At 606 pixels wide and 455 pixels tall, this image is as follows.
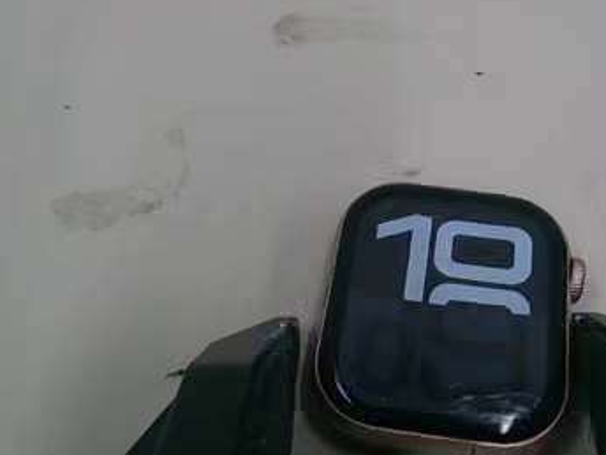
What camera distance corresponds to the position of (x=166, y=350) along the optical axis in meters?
0.11

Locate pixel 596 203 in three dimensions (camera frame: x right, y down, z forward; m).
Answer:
(0.051, -0.004, 0.115)

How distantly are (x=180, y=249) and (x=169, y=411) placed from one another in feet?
0.16

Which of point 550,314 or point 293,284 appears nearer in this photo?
point 550,314

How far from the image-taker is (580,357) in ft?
0.30

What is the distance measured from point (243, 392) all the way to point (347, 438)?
33 millimetres

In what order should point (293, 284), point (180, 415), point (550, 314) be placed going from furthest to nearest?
point (293, 284) → point (550, 314) → point (180, 415)

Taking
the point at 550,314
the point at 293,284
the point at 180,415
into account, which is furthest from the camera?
the point at 293,284

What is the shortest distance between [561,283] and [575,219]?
0.082ft

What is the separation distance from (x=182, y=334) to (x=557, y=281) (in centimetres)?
5.7

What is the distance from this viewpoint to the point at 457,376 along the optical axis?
0.283 feet

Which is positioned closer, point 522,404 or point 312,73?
point 522,404

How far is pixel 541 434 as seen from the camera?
8.3 centimetres

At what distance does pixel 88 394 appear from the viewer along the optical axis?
10.4 centimetres

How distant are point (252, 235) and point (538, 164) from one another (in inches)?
2.04

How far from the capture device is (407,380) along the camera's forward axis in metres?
0.09

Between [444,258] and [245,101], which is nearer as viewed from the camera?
[444,258]

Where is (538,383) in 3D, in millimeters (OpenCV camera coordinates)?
(30, 20, 85)

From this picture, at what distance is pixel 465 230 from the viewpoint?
0.322 feet

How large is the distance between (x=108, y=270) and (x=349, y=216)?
0.137 ft

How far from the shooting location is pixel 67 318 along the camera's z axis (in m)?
0.11

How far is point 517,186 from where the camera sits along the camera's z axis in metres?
0.12

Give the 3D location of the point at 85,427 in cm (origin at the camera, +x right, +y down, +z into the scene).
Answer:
(-3.1, 2.9, 10.1)
